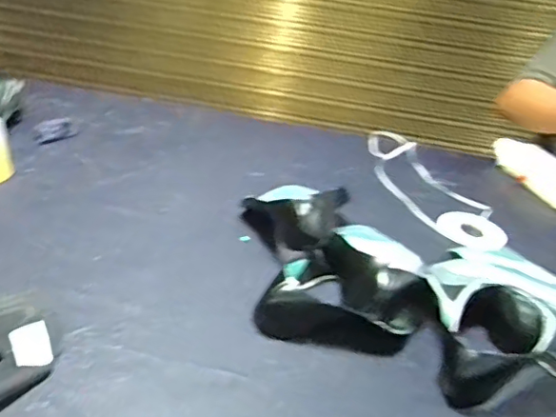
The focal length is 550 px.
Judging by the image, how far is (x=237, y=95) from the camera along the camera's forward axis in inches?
92.18

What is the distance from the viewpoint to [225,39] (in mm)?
2305

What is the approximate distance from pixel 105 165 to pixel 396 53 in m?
1.686

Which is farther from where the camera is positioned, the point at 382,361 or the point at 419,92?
the point at 419,92

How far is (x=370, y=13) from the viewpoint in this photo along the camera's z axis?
2311mm

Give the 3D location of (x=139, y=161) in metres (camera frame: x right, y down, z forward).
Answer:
(-0.239, -0.081, 0.927)

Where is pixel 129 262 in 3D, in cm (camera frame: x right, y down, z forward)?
(-19.6, 7.1, 70.1)

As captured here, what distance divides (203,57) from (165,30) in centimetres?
18.9

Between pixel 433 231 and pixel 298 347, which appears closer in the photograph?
pixel 298 347

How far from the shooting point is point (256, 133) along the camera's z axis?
1104mm

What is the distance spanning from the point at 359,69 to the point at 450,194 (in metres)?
1.348

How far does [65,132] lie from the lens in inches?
37.96

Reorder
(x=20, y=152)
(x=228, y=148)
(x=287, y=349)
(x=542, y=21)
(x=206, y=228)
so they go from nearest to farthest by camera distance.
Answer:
(x=287, y=349)
(x=206, y=228)
(x=20, y=152)
(x=228, y=148)
(x=542, y=21)

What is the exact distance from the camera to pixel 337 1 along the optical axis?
7.542 feet

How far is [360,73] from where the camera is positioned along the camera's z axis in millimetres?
2285

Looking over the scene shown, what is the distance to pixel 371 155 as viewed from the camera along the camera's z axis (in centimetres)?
111.8

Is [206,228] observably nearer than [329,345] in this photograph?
No

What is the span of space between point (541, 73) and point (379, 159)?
432 millimetres

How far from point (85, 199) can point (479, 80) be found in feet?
5.802

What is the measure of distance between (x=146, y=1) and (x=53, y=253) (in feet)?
5.866

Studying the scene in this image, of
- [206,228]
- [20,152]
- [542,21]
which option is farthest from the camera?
[542,21]

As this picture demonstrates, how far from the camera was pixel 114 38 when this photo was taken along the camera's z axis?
227.3 centimetres

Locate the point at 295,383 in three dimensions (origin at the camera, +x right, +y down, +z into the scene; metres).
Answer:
(0.019, 0.191, 0.594)
